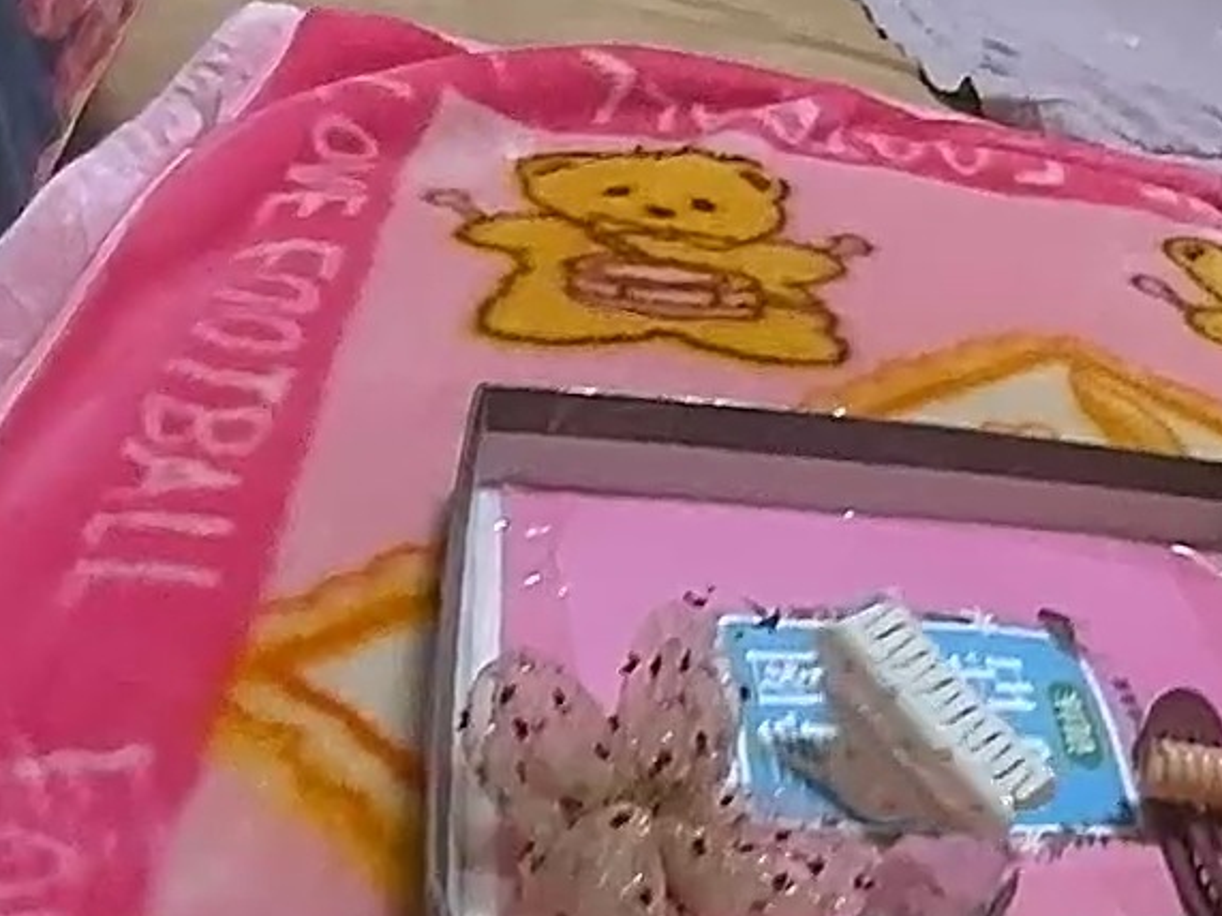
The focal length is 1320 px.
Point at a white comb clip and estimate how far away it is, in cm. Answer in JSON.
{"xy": [902, 703], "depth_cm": 34.4}
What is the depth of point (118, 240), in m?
0.505
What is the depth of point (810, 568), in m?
0.442
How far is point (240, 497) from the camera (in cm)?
42.2
